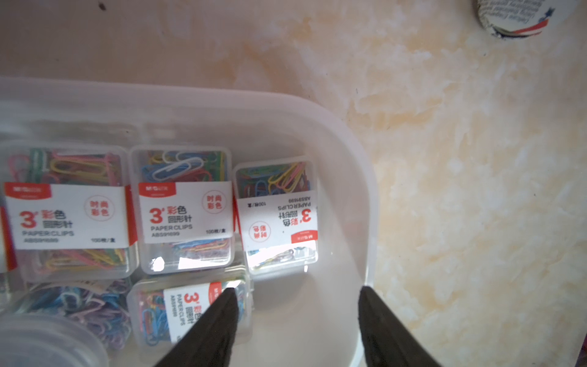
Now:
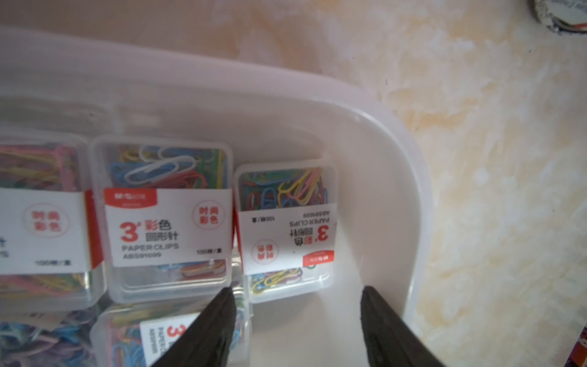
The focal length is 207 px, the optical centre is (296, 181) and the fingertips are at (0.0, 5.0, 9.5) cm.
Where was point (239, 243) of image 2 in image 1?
[239, 224]
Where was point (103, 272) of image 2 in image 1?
[136, 250]
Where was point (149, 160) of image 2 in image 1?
[169, 162]
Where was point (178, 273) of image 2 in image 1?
[192, 250]
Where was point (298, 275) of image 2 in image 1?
[290, 253]
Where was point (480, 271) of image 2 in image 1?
[468, 255]
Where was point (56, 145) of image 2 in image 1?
[105, 154]
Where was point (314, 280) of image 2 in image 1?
[304, 259]
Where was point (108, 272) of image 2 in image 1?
[140, 249]
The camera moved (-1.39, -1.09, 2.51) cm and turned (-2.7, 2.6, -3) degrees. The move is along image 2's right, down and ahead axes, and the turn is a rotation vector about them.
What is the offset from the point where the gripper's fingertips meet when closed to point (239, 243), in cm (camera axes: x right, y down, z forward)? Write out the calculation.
Same point in image 1: (239, 224)
Lens distortion: small
With the camera's turn undone = (239, 224) rotated by (2.7, -2.6, 3) degrees = (227, 211)
Disparity in y = 211 − 243 = -32 px
Pixels from centre = 211 − 181 = 30 px
Depth = (focal length × move down − pixels from centre × move ahead) ÷ disparity = (207 × (-1.09) − 30 × 2.51) ÷ (-32) = (-225.63 − 75.3) ÷ (-32) = -300.93 ÷ (-32) = 9.4 cm
Right of the camera ≈ -2.6 cm
Down from the camera ≈ 2.6 cm
From the fingertips = (right, down, depth) − fingertips = (-2.6, 2.6, 9.4) − (0.0, 5.0, 9.5) = (-2.6, -2.4, -0.1) cm
Is that point where the fingertips would close? no
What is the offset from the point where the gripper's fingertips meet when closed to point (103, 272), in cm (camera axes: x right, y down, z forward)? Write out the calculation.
Same point in image 1: (136, 250)
Lens distortion: small
With the camera's turn undone = (136, 250) rotated by (2.7, -2.6, 3) degrees = (120, 233)
Disparity in y = 233 − 272 = -39 px
Pixels from centre = 233 − 181 = 52 px
Depth = (focal length × move down − pixels from centre × move ahead) ÷ disparity = (207 × (-1.09) − 52 × 2.51) ÷ (-39) = (-225.63 − 130.52) ÷ (-39) = -356.15 ÷ (-39) = 9.1 cm
Right of the camera ≈ -8.6 cm
Down from the camera ≈ 3.8 cm
From the fingertips = (right, down, depth) − fingertips = (-8.6, 3.8, 9.1) − (0.0, 5.0, 9.5) = (-8.6, -1.2, -0.4) cm
Is that point where the fingertips would close? no
